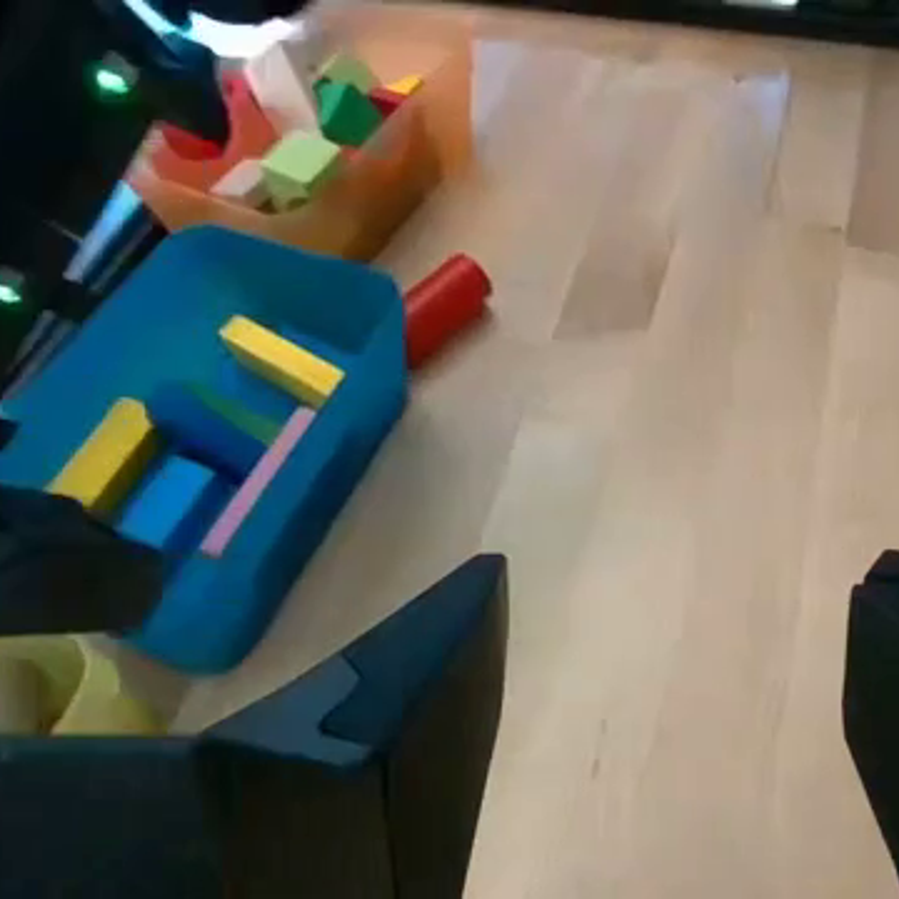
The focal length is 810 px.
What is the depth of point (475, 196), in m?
0.488
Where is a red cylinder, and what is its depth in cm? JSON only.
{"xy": [448, 298], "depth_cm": 41.5}
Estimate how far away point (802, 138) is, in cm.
50.1
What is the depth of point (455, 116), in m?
0.483
